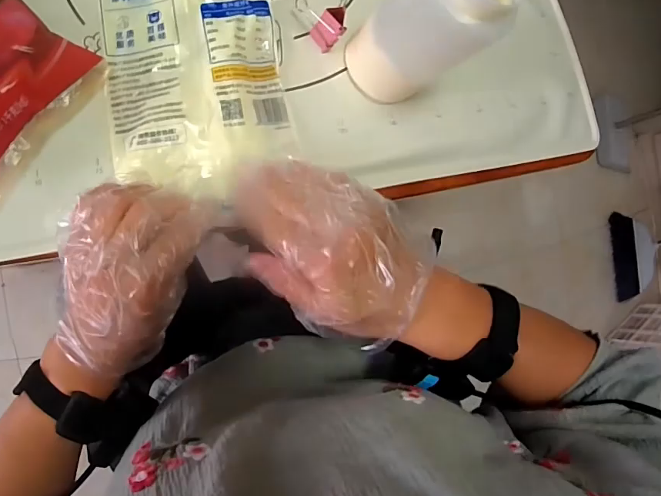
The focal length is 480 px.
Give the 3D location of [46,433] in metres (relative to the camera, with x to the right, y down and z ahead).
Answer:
(-0.182, 0.130, 0.256)

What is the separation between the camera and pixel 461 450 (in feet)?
0.792

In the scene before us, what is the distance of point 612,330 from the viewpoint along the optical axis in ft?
5.135

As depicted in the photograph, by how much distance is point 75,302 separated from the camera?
0.269m

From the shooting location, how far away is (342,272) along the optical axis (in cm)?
27.6

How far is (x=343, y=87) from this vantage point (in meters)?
0.360

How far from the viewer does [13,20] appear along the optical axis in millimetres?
239

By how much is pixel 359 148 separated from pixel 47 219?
0.236 metres

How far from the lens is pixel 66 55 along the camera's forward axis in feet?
0.857

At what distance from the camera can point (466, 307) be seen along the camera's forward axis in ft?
1.011

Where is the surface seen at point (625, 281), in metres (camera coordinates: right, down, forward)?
(1.099, 0.156, 1.510)

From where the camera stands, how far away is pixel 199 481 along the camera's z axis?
220 mm

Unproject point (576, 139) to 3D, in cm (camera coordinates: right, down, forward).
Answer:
(26.5, -10.6, 44.6)

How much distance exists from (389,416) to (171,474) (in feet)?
0.410
